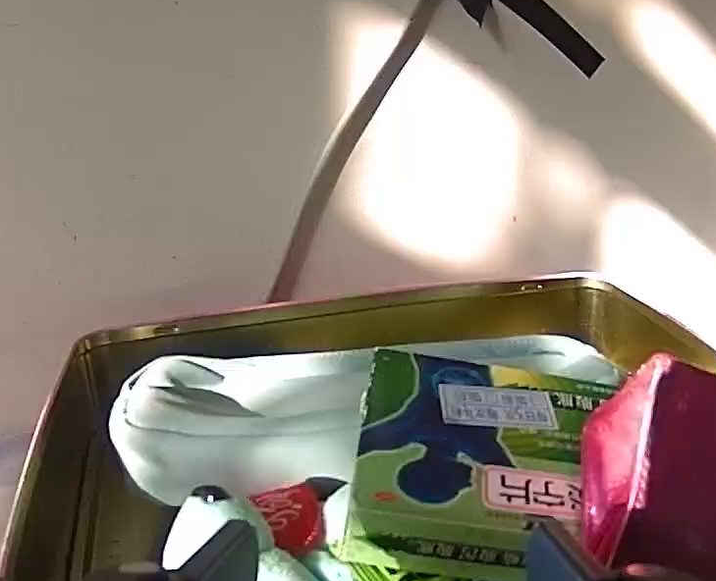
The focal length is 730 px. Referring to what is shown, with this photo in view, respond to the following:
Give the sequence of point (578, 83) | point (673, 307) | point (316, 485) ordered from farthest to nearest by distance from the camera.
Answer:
1. point (673, 307)
2. point (578, 83)
3. point (316, 485)

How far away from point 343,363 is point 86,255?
15.8 centimetres

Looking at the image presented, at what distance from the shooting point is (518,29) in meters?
0.424

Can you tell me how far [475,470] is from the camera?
0.210 metres

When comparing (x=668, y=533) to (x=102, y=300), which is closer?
(x=668, y=533)

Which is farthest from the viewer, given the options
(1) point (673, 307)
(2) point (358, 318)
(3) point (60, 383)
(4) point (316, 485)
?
(1) point (673, 307)

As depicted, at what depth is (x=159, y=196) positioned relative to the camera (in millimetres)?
391

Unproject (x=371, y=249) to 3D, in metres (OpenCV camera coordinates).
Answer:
(0.008, -0.025, 0.445)

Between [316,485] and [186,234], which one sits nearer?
[316,485]

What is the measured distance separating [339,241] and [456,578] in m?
0.258

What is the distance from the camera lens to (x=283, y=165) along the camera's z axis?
408mm

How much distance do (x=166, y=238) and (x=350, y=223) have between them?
0.108m

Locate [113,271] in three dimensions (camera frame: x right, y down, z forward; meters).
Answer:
(-0.137, -0.013, 0.396)

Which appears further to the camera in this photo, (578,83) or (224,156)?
(578,83)

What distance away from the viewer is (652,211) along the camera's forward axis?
0.509 meters

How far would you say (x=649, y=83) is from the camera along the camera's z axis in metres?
0.468

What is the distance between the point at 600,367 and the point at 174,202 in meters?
0.239

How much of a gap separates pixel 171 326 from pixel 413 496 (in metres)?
0.209

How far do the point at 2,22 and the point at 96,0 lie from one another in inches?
1.98

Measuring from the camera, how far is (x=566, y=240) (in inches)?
19.34

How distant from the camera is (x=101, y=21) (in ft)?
1.136

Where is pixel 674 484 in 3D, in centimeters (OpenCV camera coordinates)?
(7.8, 4.7, 16.4)

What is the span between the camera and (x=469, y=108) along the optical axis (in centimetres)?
43.3
